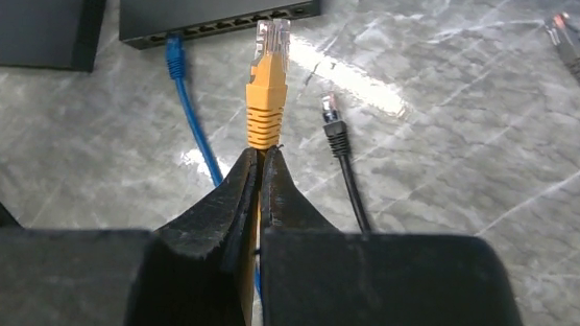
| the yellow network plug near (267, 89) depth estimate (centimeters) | 13 |
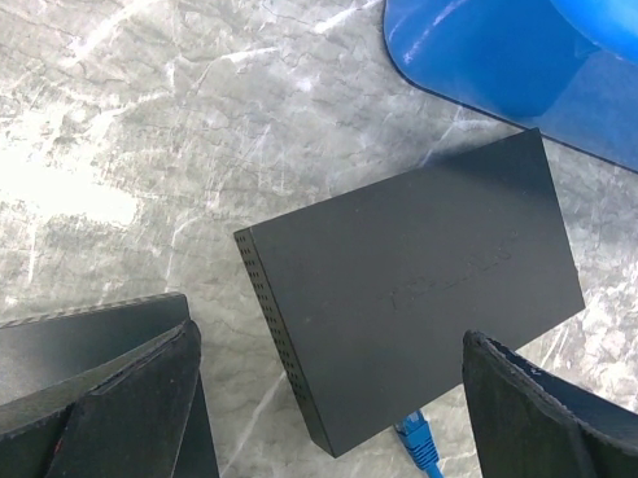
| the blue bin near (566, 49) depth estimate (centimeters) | 17 |
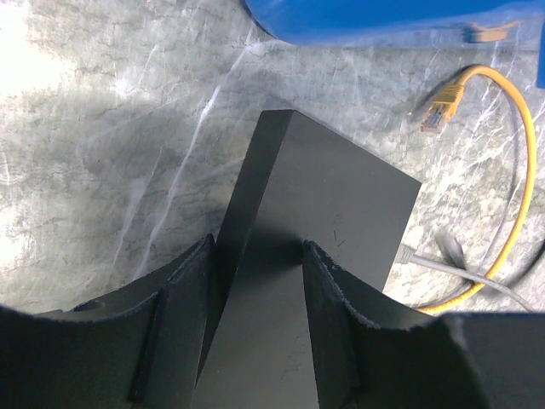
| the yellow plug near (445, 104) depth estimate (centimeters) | 19 |
